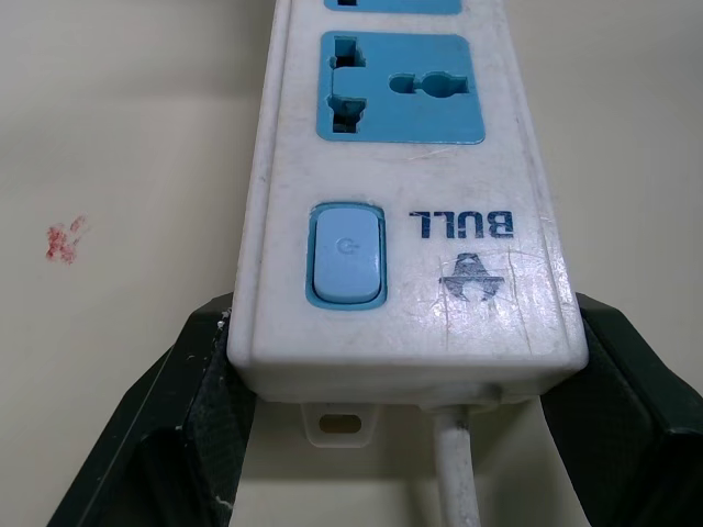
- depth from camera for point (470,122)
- 3.4 inches.
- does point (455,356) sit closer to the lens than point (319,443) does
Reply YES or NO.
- YES.
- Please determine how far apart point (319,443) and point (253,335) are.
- 1.4 inches.
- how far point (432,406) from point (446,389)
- 0.4 inches.
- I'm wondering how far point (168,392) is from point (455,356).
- 1.7 inches.
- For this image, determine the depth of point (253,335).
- 2.6 inches.
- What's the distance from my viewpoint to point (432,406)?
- 3.2 inches.
